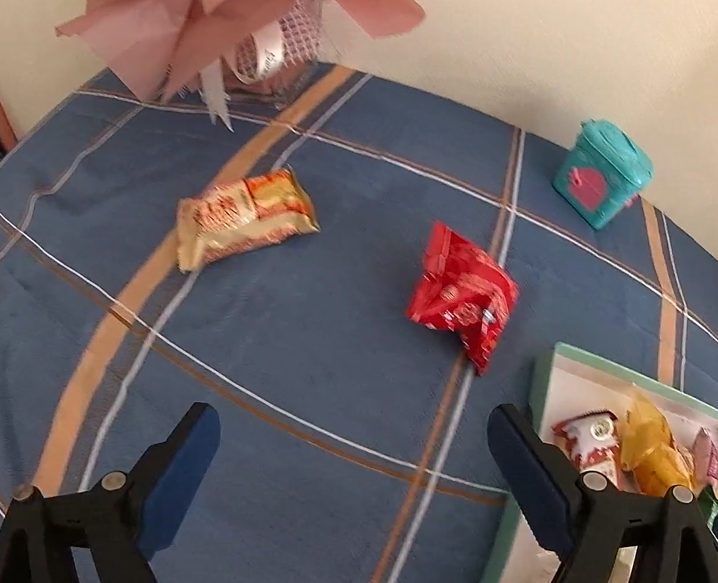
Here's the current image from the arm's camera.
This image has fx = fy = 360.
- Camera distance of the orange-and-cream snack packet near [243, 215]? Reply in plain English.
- 0.224 meters, roughly.
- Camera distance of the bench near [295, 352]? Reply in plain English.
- 0.220 meters, roughly.
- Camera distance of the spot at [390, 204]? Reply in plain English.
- 0.284 meters, roughly.
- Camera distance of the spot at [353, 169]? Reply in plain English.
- 0.299 meters, roughly.
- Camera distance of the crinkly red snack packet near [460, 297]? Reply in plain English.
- 0.199 meters, roughly.
